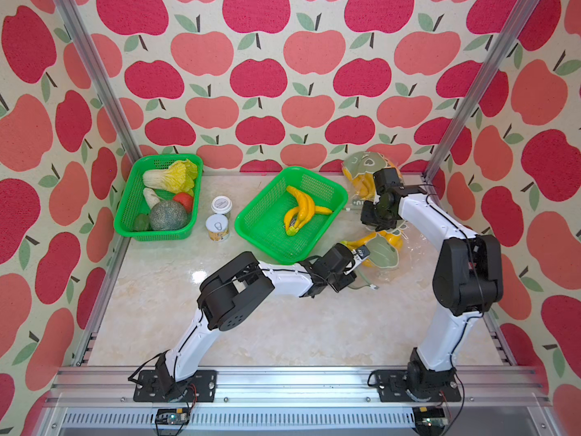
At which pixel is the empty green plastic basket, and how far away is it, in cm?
(262, 220), 107.7 cm
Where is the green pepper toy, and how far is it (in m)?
(142, 222), 1.015 m
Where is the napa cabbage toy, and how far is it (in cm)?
(180, 177), 108.6 cm
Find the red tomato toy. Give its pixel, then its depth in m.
(183, 197), 1.066 m
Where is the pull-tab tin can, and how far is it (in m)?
(217, 225), 1.008 m
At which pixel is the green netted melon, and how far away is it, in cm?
(167, 215), 96.0 cm
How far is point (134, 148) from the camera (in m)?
1.153
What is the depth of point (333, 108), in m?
1.059
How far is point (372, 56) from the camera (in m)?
0.929
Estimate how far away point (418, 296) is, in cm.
91.5
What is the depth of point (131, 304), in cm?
89.5
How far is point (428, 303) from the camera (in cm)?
89.4
